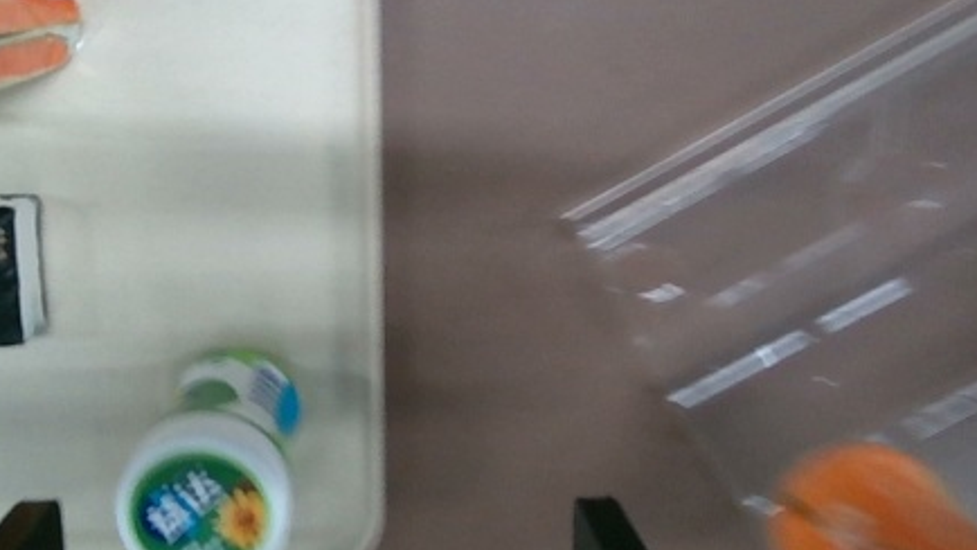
[request] How far forward until the jaws are level with the green gum at (x=205, y=494)?
[reply] 11.1cm.
[request] Which way is the tray at (x=214, y=95), left or right of the gripper jaws?
[reply] Left.
[request] What is the lateral distance, with direction, from the gripper tips to the green gum at (x=205, y=494)?
[reply] 4.6cm to the left.
[request] gripper cam: up or down to line up with the tray at (x=214, y=95)?
[reply] Up.
[request] Determine the axial distance between the fingertips and the tray at (x=214, y=95).
[reply] 18.5cm.
